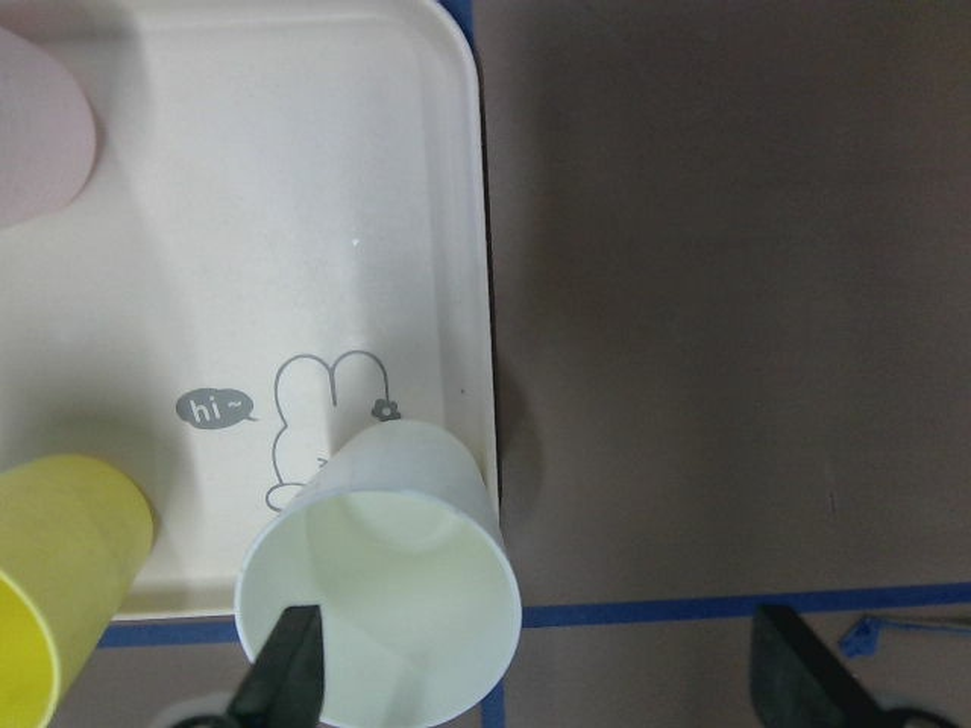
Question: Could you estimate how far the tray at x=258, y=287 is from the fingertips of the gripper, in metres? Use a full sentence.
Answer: The gap from the gripper tips to the tray at x=258, y=287 is around 0.157 m.

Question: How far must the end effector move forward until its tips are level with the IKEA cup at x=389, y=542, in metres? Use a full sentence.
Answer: The IKEA cup at x=389, y=542 lies ahead of the gripper tips, along the gripper axis, by 0.117 m.

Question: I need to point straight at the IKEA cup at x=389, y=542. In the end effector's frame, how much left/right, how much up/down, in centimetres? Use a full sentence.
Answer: The sideways and vertical offset from the gripper's axis to the IKEA cup at x=389, y=542 is 5.3 cm left and 2.6 cm down.

